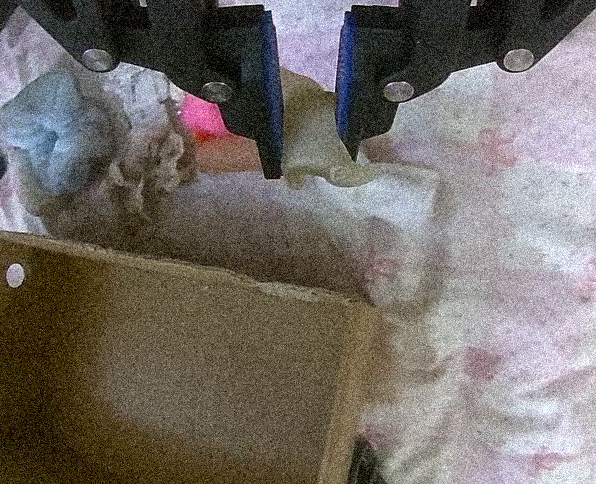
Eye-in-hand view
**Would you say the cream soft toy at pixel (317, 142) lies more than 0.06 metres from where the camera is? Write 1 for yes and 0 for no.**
1

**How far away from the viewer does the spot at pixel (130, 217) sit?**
about 0.249 metres

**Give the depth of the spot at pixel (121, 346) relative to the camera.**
about 0.272 metres

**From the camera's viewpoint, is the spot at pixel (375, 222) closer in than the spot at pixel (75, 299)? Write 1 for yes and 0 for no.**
1

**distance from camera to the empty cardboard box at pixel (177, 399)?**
about 0.254 metres

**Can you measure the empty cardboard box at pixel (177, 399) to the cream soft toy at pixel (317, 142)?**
about 0.216 metres

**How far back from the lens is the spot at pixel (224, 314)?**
about 0.249 metres

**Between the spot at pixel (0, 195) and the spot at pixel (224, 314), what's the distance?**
about 0.242 metres

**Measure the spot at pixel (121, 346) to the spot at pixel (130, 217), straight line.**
about 0.101 metres

